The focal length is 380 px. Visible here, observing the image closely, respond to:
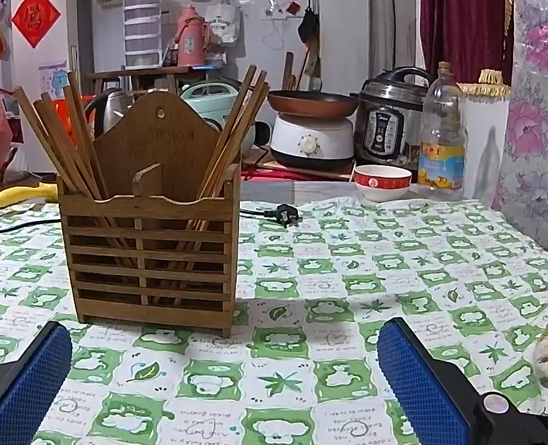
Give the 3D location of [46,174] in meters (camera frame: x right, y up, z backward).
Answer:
(-1.680, 0.363, -2.424)

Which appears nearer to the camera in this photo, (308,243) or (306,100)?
(308,243)

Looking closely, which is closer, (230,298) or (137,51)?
(230,298)

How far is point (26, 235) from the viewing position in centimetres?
47.9

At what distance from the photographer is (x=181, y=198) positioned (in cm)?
33.0

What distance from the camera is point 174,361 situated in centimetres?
26.5

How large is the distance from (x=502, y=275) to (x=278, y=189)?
0.519m

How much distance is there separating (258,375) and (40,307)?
0.733ft

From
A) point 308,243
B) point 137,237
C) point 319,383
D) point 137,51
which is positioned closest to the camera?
point 319,383

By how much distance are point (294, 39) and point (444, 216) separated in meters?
2.056

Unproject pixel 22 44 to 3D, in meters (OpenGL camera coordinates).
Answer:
(-1.717, 1.263, -1.978)

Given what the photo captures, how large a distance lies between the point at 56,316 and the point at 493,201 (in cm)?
82.7

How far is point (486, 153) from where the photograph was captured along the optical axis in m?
0.822

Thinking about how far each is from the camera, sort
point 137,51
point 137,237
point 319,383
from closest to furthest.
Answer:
point 319,383 → point 137,237 → point 137,51

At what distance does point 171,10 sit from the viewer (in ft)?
7.183

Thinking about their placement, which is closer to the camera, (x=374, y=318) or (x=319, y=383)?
(x=319, y=383)

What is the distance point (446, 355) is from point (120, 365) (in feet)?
0.844

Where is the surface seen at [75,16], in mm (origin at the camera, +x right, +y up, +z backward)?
(-1300, 1405, -2003)

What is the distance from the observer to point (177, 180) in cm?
32.6

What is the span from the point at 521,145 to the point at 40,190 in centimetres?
95.9

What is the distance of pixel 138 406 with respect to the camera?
215 mm

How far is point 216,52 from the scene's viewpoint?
2.206m

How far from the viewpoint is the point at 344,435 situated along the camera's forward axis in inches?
7.96
